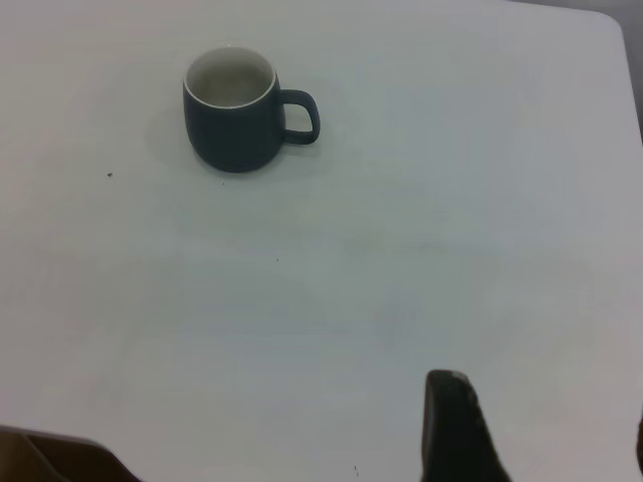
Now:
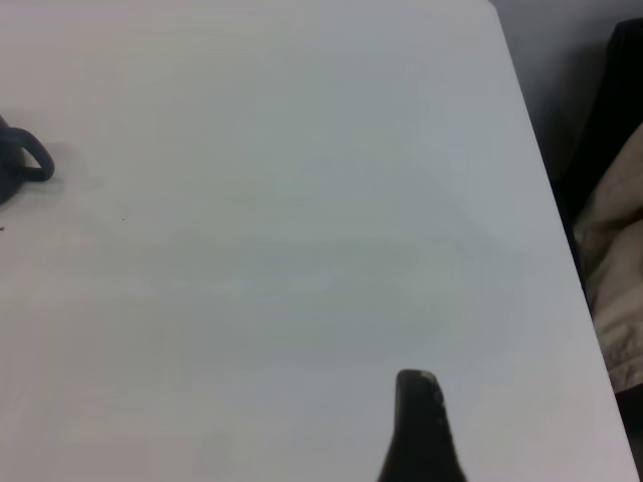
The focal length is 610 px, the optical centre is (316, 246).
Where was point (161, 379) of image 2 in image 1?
[240, 338]
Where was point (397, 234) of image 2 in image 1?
[490, 236]
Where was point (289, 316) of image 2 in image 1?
[370, 300]
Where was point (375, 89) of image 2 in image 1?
[487, 87]
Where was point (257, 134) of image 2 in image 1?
[362, 116]
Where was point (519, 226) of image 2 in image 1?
[620, 247]
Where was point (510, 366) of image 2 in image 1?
[590, 387]
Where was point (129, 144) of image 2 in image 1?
hidden
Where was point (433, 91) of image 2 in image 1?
[547, 97]
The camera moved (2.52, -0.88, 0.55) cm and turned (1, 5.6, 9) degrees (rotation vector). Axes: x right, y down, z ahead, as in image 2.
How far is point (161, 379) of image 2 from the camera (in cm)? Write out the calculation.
Same point in image 1: (240, 338)
Lens distortion: small
Corrected for the turn = (240, 338) rotated by (-1, -5.6, -9) degrees = (195, 366)
Shift in x = 195 − 161 = 34 px
Pixels from centre = 195 − 316 = -121 px
Depth = (focal length × move right − pixels from centre × move ahead) / shift = (610 × 2.52 − (-121) × 0.55) / 34 = (1537.2 − (-66.55)) / 34 = 1603.75 / 34 = 47.2 cm
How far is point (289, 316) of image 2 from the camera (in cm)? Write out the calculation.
Same point in image 1: (370, 300)
Lens distortion: small
Corrected for the turn = (370, 300) rotated by (-1, -5.6, -9) degrees = (319, 306)
Shift in x = 319 − 289 = 30 px
Pixels from centre = 319 − 316 = 3 px
Depth = (focal length × move right − pixels from centre × move ahead) / shift = (610 × 2.52 − 3 × 0.55) / 30 = (1537.2 − 1.65) / 30 = 1535.55 / 30 = 51.2 cm
